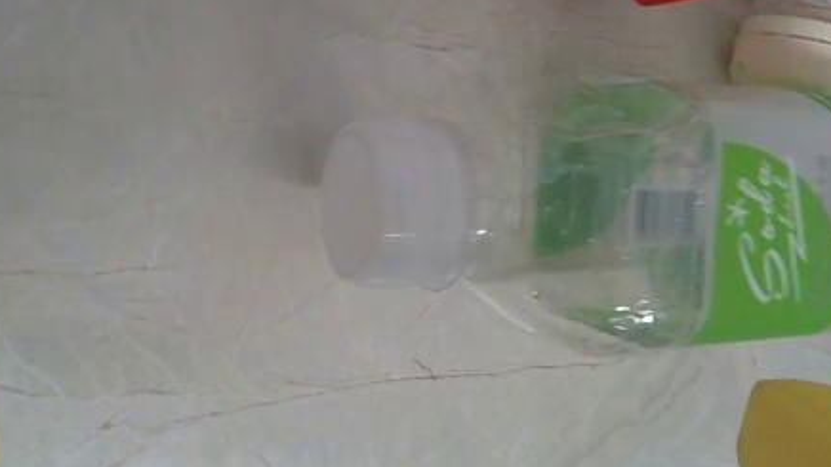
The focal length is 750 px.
Would telling the robot to swing its gripper leftward in the camera frame send it away from it or toward it, with respect to the small white cap at [799, 52]?
Answer:
away from it
In the camera image, is it false that the bottle at [660, 214] isn't on the small white cap at [799, 52]'s right?
Answer:
no
From the camera's view, which way would the bottle at [660, 214] have to be slid to move it toward the gripper, left or right?
Answer:
left
